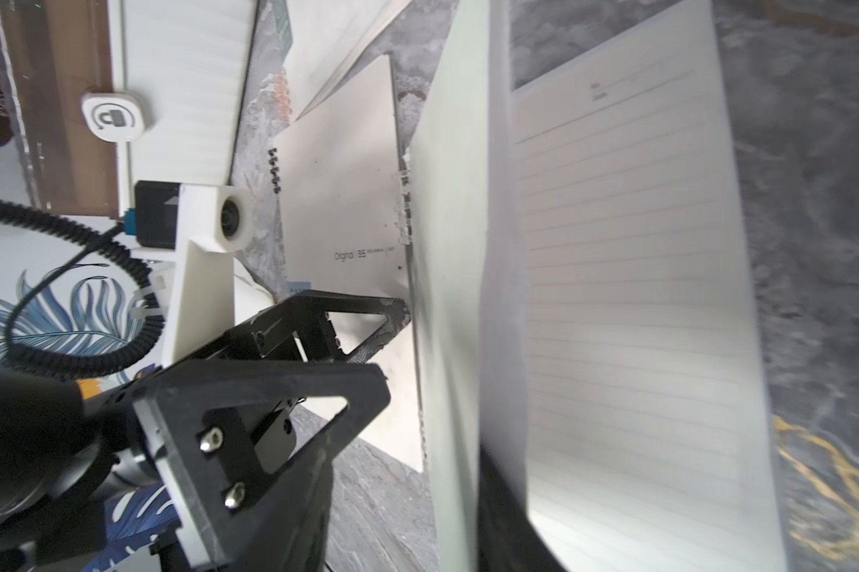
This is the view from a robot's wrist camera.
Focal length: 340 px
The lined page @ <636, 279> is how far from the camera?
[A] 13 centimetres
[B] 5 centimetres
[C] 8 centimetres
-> [A] 13 centimetres
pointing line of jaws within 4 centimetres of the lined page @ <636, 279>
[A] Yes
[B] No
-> [B] No
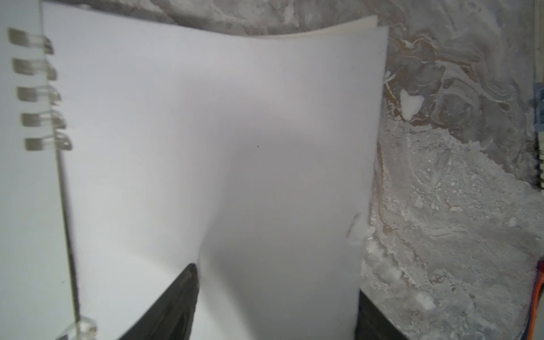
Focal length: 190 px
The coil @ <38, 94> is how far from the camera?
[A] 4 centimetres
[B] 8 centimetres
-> [B] 8 centimetres
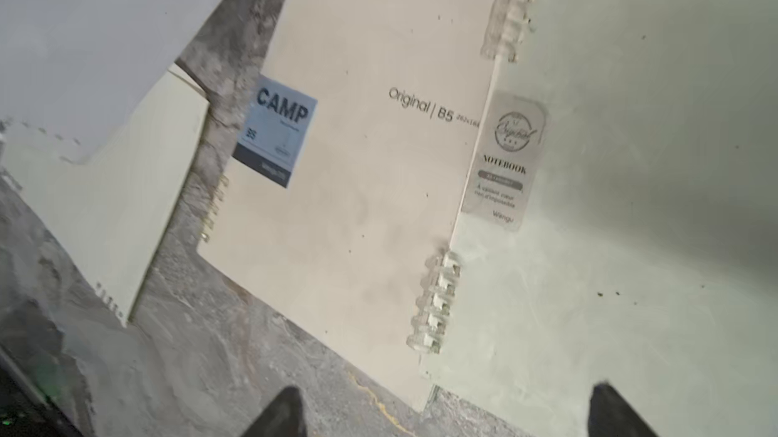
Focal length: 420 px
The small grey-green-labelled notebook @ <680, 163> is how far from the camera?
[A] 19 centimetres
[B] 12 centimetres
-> [A] 19 centimetres
